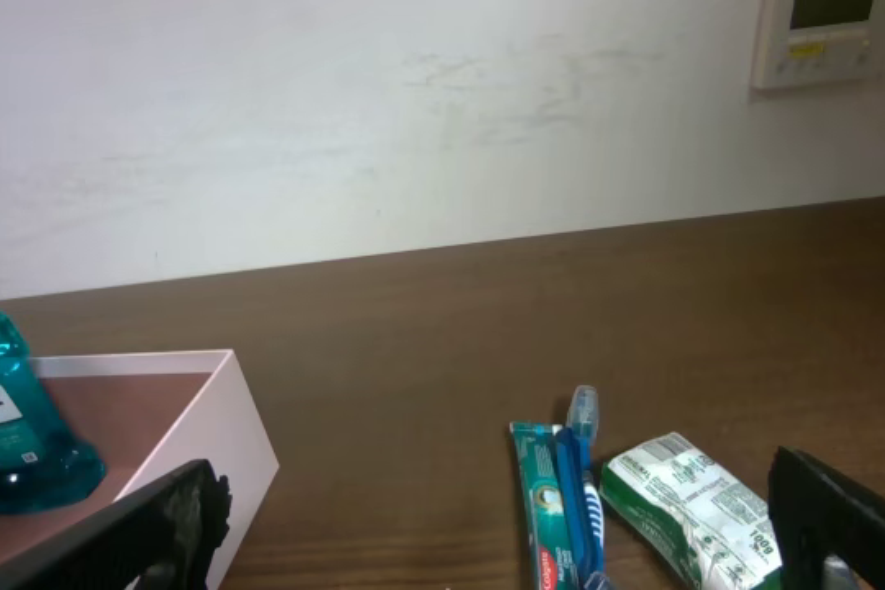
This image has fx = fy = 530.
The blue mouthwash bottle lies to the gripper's left.
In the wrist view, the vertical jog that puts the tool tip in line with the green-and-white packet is 12.4 cm down.
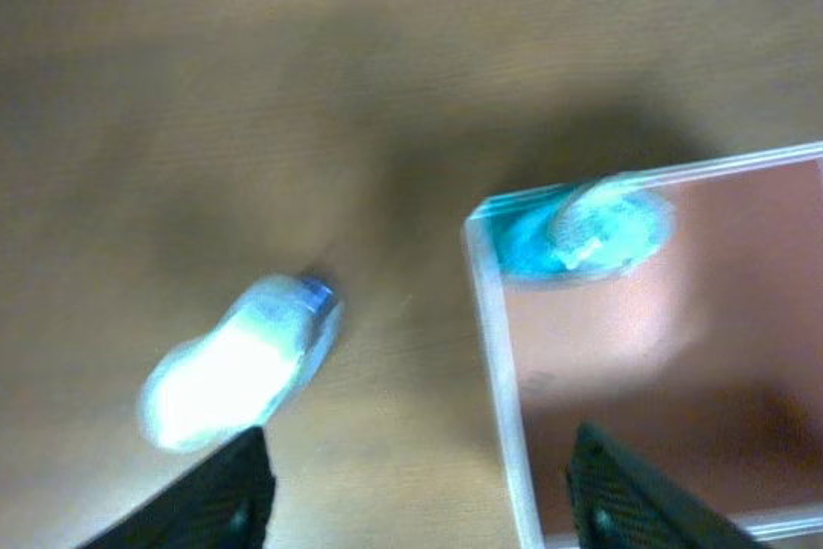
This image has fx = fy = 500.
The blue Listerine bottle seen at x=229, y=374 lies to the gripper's left.
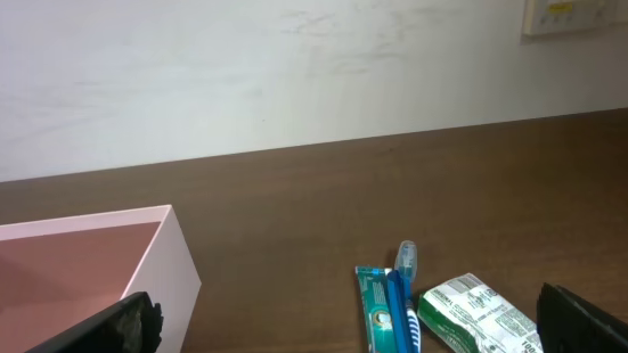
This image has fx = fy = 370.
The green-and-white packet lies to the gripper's right.
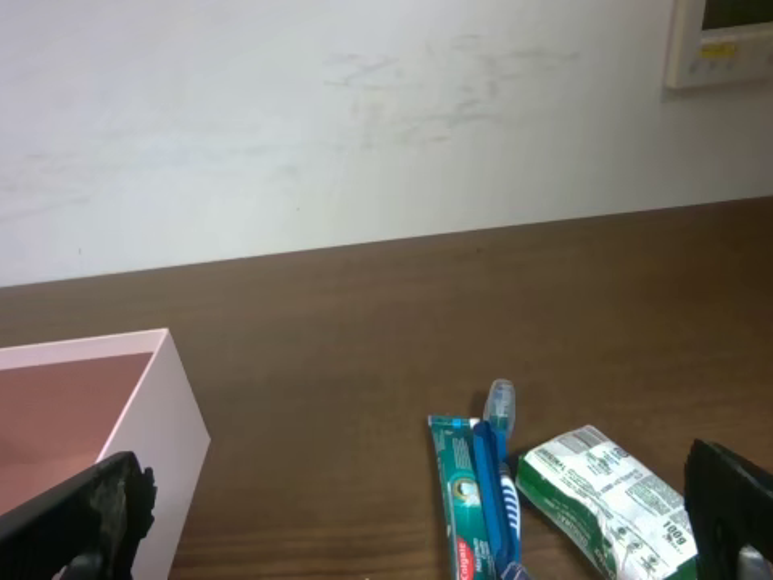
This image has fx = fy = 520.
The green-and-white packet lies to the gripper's right.
